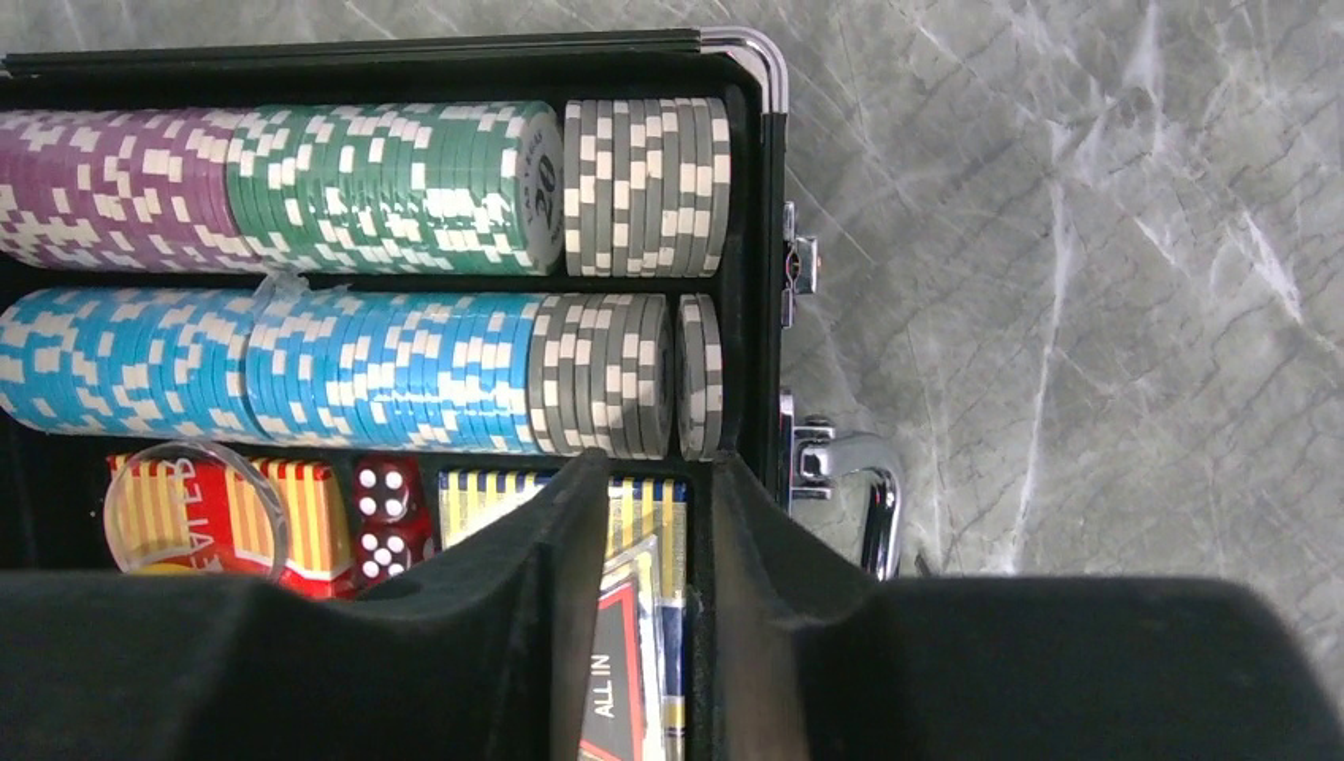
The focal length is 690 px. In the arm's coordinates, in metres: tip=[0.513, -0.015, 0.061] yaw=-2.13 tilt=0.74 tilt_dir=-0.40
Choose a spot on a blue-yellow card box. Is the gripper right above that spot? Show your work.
Blue-yellow card box: pixel (650, 500)
Going straight down, the gripper lands at: (665, 453)
Gap right in the picture ≈ -0.006 m
Gap up in the picture ≈ -0.015 m
Picture right, in the arm's axes = (cos(yaw), sin(yaw)) = (cos(-2.13), sin(-2.13)) = (-0.531, -0.848)
Picture up, in the arm's axes = (-sin(yaw), cos(yaw)) = (0.848, -0.531)
Move = gap right * picture right + gap up * picture up = -0.006 * (-0.531, -0.848) + (-0.015) * (0.848, -0.531) = (-0.010, 0.013) m
New position = tip + move = (0.513, -0.015) + (-0.010, 0.013) = (0.503, -0.002) m
Length of the move = sqrt((-0.010)^2 + 0.013^2) = 0.016 m
Lined up (within 0.02 m)? 0.016 < 0.02, so yes
